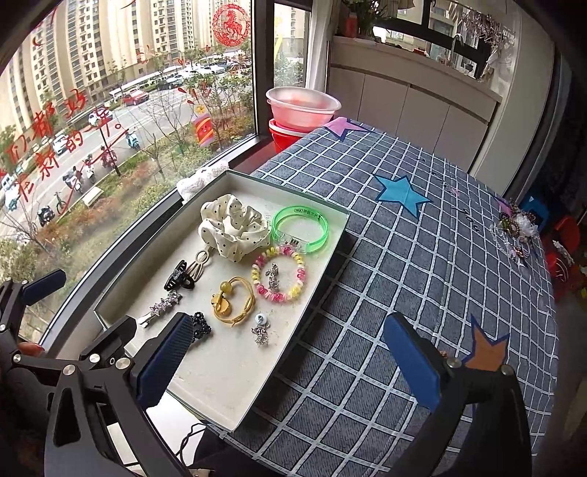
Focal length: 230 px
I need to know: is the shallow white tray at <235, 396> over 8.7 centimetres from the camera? Yes.
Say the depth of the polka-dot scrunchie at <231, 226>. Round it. ~29 centimetres.
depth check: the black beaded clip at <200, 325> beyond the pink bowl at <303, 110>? No.
